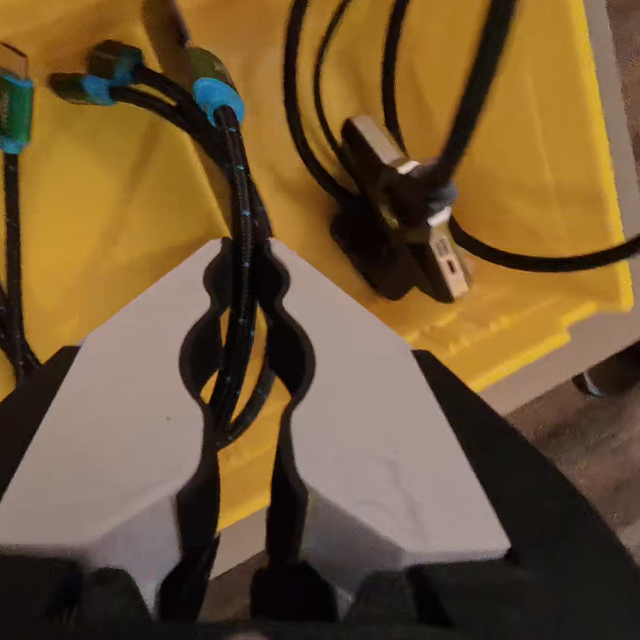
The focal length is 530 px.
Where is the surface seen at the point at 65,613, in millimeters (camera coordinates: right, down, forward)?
(-29, 32, 57)

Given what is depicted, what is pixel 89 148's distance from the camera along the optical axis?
0.25 metres

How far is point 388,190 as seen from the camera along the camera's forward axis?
0.23 meters

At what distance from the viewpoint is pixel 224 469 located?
0.23 meters

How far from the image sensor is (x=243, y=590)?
1193 mm

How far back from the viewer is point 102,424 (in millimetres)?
77

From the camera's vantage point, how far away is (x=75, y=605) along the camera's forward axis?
0.06 meters

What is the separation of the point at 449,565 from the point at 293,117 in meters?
0.22

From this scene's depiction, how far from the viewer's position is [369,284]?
322mm

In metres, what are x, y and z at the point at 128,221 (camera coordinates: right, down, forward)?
(-0.101, -0.052, 0.262)

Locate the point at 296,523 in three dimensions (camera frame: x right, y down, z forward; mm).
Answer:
(-4, 27, 74)

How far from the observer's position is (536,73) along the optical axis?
23.8 cm

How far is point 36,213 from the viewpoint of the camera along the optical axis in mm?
244

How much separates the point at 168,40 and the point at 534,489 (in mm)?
203
